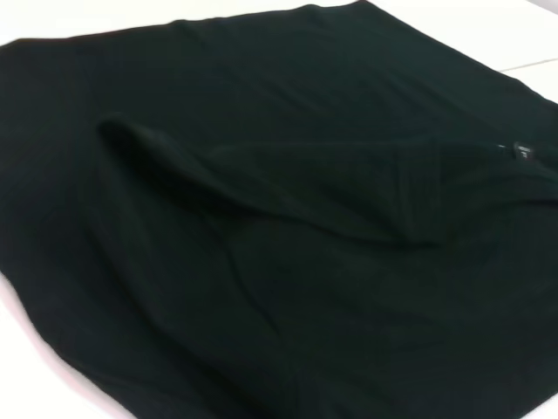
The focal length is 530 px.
Operator: Measure how far the shirt near column 279, row 227 and the small label near column 520, row 151 are from each other. Report lengths in centimeters.
Robot: About 23.9 cm
Operator: How far is the small label near column 520, row 151 from where the picture was taken in centimeters?
Robot: About 42.6 cm
Operator: How far does the camera sit from the surface at column 544, row 106 in centimeters?
Robot: About 51.4 cm
Operator: What distance separates the shirt near column 279, row 227 from the camera in centimeters?
Robot: About 29.8 cm
Operator: Does the surface at column 493, row 110 appear closer to the camera than the surface at column 30, row 272 in this picture? Answer yes or no.
Robot: No
Operator: What's the camera depth reading for the surface at column 297, row 404 in centimeters?
Robot: About 21.8 cm
Operator: Is the surface at column 369, row 204 nearer to the point the photo was taken from than the surface at column 64, row 213? Answer yes or no.
Robot: No
Operator: what depth is the surface at column 279, row 271 at
Report lengths in centimeters.
Robot: About 27.4 cm
